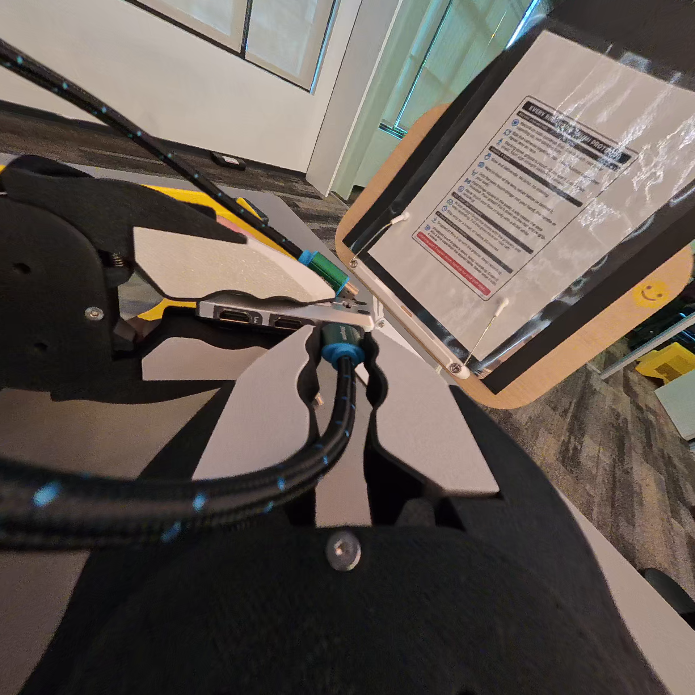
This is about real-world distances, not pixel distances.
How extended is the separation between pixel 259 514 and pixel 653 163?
40.6cm

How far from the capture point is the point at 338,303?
161 millimetres

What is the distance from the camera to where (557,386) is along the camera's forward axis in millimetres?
2512

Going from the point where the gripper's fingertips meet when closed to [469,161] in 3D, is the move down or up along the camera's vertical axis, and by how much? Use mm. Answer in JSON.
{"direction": "up", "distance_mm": 210}

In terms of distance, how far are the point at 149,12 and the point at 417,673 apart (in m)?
3.112

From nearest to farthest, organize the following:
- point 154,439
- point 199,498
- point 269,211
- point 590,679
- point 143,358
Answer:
point 590,679 < point 199,498 < point 143,358 < point 154,439 < point 269,211

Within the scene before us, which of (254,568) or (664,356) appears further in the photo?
(664,356)

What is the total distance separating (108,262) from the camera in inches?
4.52

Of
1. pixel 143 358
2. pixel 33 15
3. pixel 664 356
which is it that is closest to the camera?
pixel 143 358

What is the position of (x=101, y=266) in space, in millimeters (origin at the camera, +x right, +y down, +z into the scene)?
(-91, -30, 108)

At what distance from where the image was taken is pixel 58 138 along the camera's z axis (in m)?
1.814

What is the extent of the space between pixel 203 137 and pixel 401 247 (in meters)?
3.008

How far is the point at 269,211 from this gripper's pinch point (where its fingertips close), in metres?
0.680

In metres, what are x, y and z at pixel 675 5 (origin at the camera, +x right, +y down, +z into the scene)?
(0.304, -0.317, 0.271)

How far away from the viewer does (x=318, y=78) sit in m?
2.744

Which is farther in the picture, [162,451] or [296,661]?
[162,451]

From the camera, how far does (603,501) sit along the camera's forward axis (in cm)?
169.1

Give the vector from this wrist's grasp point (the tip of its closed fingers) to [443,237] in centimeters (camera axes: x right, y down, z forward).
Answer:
(11.9, -12.8, 21.2)

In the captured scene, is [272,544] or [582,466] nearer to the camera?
[272,544]

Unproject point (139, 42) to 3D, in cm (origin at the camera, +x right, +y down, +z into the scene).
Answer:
(-136.5, -200.6, 191.8)

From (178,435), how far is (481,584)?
7.4 centimetres

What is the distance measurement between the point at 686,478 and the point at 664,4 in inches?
138.34

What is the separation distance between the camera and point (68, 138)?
6.123 ft

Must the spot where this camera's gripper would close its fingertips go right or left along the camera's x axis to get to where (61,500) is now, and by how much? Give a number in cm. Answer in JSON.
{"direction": "left", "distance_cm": 3.9}

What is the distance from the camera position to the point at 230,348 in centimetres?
14.4

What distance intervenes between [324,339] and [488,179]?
32.3cm

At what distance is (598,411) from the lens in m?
2.523
